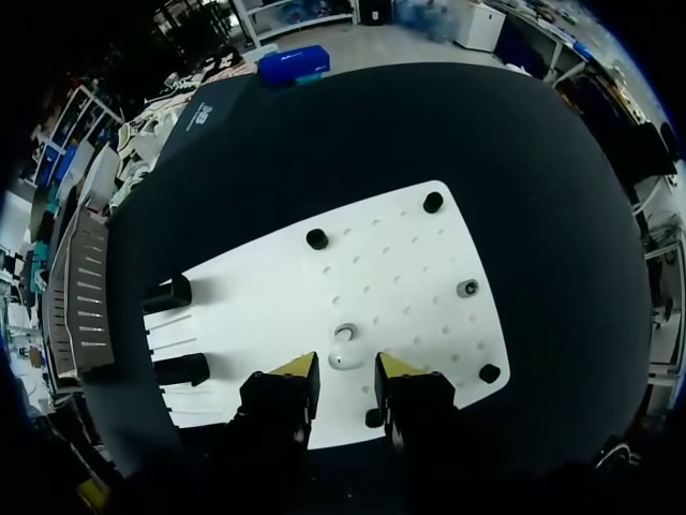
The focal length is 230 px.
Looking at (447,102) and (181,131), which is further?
(181,131)

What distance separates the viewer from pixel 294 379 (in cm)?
9.4

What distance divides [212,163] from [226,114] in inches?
13.86

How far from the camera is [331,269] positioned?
14.4cm

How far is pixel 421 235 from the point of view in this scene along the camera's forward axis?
0.465 ft

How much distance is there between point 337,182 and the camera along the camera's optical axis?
162 millimetres

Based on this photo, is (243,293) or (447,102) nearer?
(243,293)

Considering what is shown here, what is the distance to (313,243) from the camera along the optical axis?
13.8 centimetres

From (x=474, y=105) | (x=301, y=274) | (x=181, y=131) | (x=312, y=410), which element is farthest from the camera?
(x=181, y=131)

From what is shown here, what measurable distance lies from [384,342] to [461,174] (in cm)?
14.1

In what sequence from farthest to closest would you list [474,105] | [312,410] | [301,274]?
1. [474,105]
2. [301,274]
3. [312,410]

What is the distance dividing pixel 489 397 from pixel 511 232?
0.415ft

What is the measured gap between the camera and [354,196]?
0.159 metres

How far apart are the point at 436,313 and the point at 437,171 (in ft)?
0.357

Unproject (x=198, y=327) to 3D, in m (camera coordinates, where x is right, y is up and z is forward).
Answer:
(-0.118, -0.046, 0.147)

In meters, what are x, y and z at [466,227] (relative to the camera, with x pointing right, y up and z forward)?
(0.082, 0.029, 0.140)

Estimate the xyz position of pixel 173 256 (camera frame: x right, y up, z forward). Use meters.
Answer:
(-0.168, 0.012, 0.171)

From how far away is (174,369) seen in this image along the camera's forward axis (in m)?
0.117

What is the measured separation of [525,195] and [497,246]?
2.55 inches

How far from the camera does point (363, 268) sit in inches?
5.59

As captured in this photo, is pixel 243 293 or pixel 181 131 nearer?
pixel 243 293

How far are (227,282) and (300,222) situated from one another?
7.0 cm

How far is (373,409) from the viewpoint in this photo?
125 mm
